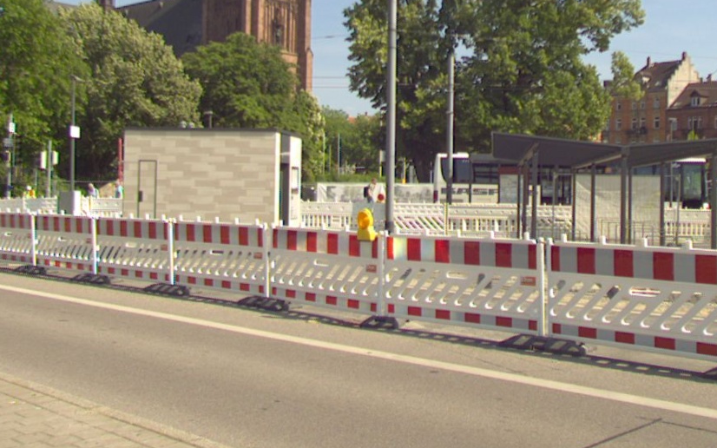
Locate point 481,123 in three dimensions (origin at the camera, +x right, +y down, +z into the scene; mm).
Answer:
(8073, -6377, 55845)

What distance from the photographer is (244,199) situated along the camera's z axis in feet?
66.4

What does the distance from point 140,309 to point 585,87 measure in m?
51.6

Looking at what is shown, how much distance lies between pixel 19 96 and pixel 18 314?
56194 mm

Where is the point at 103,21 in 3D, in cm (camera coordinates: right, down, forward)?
(-2099, -1633, 7176)

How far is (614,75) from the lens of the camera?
6133 centimetres

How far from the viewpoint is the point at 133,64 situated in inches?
2814

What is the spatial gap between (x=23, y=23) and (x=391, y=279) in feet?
167

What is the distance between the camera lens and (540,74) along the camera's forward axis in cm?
5655

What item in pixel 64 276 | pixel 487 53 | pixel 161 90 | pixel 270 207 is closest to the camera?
pixel 64 276

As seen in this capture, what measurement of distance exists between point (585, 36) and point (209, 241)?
50.2 meters

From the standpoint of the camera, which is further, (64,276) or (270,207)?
(270,207)

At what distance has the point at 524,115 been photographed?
179 ft

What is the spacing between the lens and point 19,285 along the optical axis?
46.8 ft

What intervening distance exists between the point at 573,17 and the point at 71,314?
1992 inches

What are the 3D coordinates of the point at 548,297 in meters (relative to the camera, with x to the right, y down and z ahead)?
(3.18, 1.18, 14.43)

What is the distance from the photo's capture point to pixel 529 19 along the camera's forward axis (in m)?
59.7

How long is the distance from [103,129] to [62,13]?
10.7 metres

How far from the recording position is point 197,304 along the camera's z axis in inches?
478

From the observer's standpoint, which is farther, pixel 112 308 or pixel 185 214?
pixel 185 214

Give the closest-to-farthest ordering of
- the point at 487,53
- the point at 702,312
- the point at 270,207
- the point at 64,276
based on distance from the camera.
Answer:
the point at 702,312 → the point at 64,276 → the point at 270,207 → the point at 487,53

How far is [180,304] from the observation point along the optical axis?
39.0ft
